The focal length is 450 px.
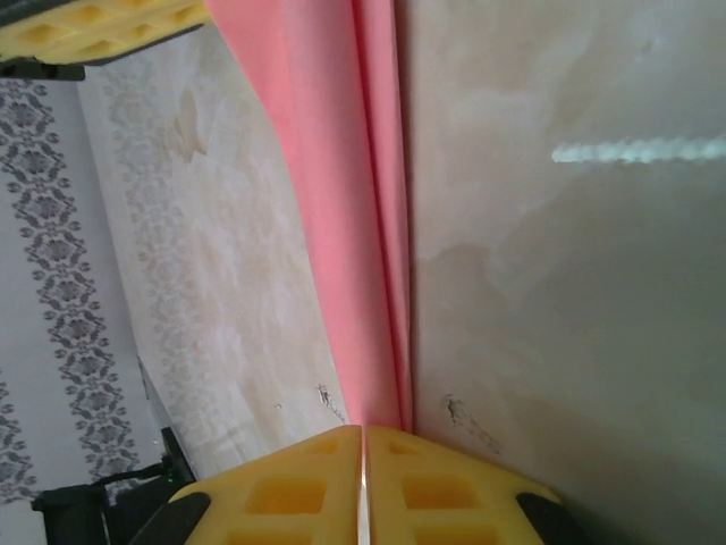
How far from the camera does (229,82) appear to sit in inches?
5.18

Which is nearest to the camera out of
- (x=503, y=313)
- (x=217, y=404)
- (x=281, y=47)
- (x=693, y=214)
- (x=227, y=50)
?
(x=693, y=214)

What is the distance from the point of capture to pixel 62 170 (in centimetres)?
57.7

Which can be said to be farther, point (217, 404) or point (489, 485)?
point (217, 404)

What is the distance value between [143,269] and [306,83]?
1.200 feet

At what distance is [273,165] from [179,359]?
25.3 cm

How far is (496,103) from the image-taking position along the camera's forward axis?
2.27 inches

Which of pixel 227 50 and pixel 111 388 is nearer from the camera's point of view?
pixel 227 50

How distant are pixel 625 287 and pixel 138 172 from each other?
0.318 metres

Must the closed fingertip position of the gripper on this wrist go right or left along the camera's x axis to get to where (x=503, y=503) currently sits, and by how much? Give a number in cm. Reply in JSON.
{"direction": "right", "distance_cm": 1.9}

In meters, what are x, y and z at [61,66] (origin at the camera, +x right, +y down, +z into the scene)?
(-0.073, -0.051, 0.107)

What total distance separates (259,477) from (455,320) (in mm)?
39

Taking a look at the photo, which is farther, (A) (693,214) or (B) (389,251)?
(B) (389,251)

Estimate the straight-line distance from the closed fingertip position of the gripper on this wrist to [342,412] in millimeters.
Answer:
24

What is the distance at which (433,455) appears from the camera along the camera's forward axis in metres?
0.075

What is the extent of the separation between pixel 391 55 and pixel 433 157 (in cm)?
1.7

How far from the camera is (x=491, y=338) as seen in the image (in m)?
0.067

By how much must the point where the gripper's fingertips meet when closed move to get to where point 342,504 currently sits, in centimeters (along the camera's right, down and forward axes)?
(-0.4, -0.4, -3.2)

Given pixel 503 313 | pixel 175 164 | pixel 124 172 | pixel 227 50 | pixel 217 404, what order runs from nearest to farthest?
pixel 503 313, pixel 227 50, pixel 175 164, pixel 217 404, pixel 124 172

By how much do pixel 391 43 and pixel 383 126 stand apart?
0.49 inches

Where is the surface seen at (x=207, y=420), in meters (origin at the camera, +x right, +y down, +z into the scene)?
(-0.103, 0.094, 0.293)

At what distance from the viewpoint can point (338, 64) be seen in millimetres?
71

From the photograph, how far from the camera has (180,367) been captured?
0.330 m

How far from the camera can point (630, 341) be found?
1.95 inches

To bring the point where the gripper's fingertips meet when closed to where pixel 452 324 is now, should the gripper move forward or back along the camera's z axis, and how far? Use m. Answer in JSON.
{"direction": "back", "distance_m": 0.020}

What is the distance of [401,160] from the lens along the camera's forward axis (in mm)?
74

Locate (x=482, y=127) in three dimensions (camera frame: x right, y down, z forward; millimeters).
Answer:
(16, -20, 60)
